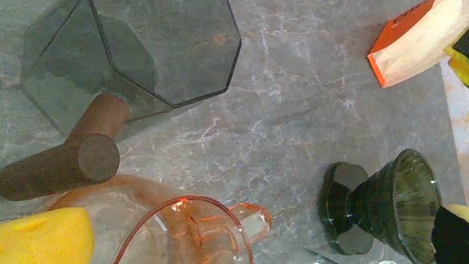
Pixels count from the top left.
the orange dripper located at (176, 256) left-right offset (inches; positive means right)	-2.2
the green dripper located at (392, 206) offset from gripper (L/R) (inches; positive means right)	4.3
Aim at the orange dripper located at (176, 256) image vertical direction	down
